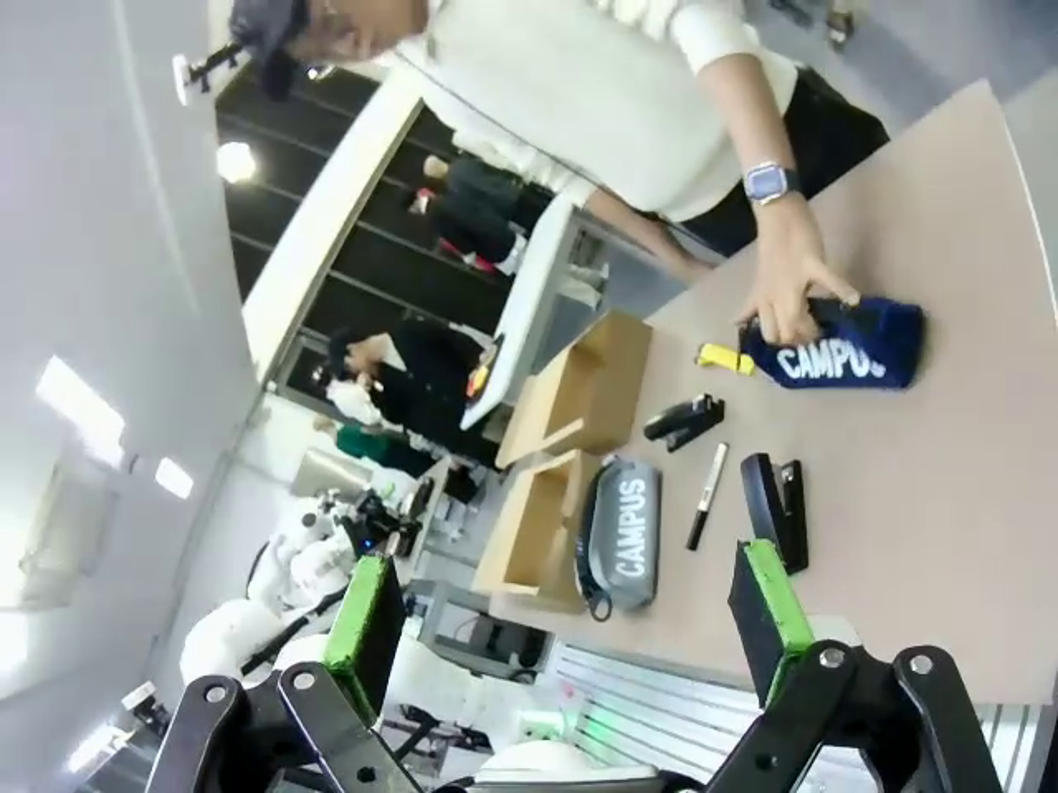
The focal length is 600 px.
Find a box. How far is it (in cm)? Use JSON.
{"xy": [579, 405], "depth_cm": 100.3}
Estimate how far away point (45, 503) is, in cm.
230.8
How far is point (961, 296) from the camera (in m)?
0.419
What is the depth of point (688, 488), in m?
0.713
